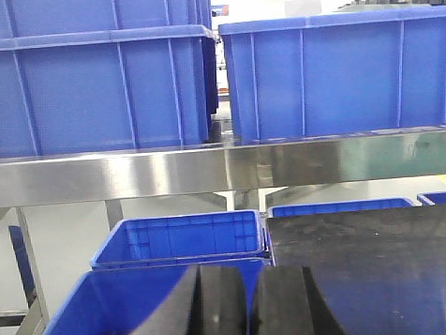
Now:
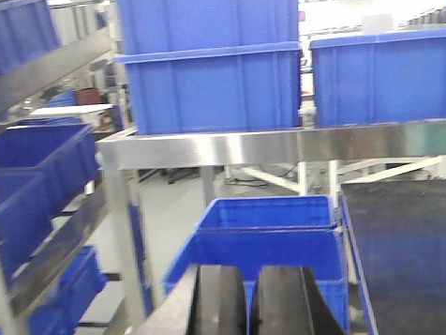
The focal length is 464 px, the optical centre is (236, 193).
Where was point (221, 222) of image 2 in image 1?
[130, 248]
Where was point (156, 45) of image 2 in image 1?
out of view
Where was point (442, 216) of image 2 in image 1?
[414, 278]
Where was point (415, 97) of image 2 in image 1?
[358, 101]
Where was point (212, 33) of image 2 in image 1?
[76, 11]
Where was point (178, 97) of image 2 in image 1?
[33, 103]
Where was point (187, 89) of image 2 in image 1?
[46, 92]
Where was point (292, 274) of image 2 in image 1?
on the gripper
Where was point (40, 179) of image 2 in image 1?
out of view
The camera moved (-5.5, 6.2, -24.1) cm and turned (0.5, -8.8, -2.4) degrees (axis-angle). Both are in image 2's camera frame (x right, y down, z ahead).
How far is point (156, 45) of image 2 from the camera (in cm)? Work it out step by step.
Match in image 1: out of view, so can't triangulate
Depth ≈ 87.8 cm
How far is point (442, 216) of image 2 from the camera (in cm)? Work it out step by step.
Match in image 1: (414, 278)
Lens distortion: small
Corrected for the turn = (414, 278) rotated by (-0.5, 8.8, 2.4) degrees = (498, 298)
Disparity in y = 298 - 216 = 82 px
Pixels from centre = 298 - 193 = 105 px
Depth = (focal length × move down - pixels from centre × move ahead) / disparity = (464 × 6.2 - 105 × (-24.1)) / 82 = (2876.8 - (-2530.5)) / 82 = 5407.3 / 82 = 65.9 cm
